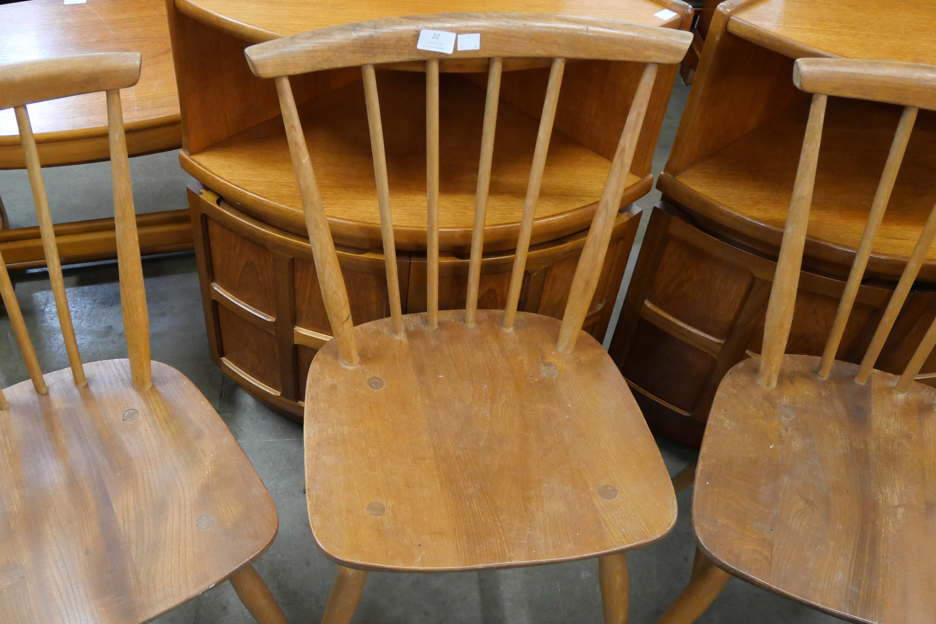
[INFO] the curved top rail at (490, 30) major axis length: 42.4 cm
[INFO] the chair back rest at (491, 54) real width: 40.3 cm
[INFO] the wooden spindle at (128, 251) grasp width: 2.3 cm
